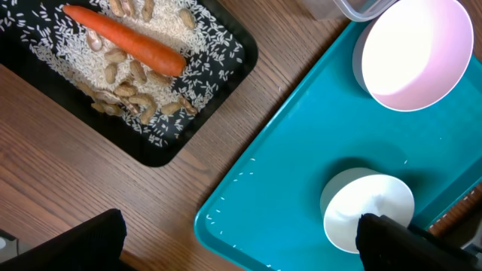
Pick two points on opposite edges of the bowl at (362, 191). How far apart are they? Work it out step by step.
Real size ~ 11.7 cm
Edges: (324, 226), (403, 183)
Size in the image = sqrt((403 - 324)**2 + (226 - 183)**2) = 90 px
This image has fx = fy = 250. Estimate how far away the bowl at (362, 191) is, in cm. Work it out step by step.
Distance from the camera = focal length * real size / size in the image = 250 * 11.7 / 90 = 32.5 cm
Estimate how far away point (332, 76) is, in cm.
30.3
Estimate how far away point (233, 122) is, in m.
0.316
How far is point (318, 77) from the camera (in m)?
0.303
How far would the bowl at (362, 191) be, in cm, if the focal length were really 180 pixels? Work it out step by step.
Distance from the camera = focal length * real size / size in the image = 180 * 11.7 / 90 = 23.4 cm
